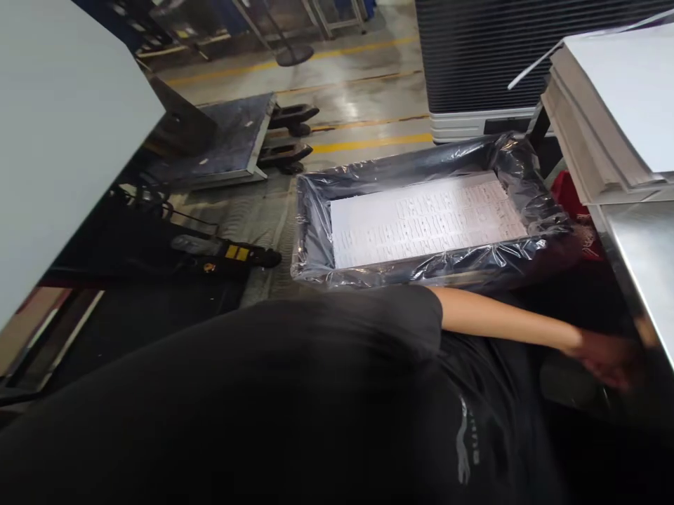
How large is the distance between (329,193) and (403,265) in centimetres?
40.5

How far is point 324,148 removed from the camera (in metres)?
1.50

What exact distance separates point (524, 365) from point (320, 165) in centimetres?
175.8

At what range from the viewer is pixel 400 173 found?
532 millimetres

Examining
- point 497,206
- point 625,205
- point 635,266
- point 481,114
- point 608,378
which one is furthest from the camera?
point 481,114

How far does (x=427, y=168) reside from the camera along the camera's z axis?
1.631 feet

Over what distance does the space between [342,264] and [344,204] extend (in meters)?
0.24

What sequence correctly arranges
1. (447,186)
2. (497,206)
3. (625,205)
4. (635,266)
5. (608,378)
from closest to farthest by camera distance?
(635,266) < (625,205) < (608,378) < (497,206) < (447,186)

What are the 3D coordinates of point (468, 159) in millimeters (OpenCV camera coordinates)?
(300, -296, 462)

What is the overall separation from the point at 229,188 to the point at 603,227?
2058 mm

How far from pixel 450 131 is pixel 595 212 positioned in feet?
2.51

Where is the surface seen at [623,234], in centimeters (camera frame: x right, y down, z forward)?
(34.9, -3.0, 17.7)

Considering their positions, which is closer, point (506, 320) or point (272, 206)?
point (506, 320)

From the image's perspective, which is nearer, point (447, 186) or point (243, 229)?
point (447, 186)

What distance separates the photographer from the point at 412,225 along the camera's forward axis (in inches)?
21.57

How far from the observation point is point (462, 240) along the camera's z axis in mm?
474

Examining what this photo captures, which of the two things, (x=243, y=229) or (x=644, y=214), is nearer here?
(x=644, y=214)

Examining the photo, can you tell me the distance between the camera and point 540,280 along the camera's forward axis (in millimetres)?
308

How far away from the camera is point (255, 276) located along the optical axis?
5.032ft

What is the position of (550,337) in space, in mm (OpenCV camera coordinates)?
(286, 160, 231)

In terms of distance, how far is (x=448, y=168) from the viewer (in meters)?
0.48

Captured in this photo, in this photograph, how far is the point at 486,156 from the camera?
1.487ft

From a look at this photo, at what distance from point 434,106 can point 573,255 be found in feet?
2.61
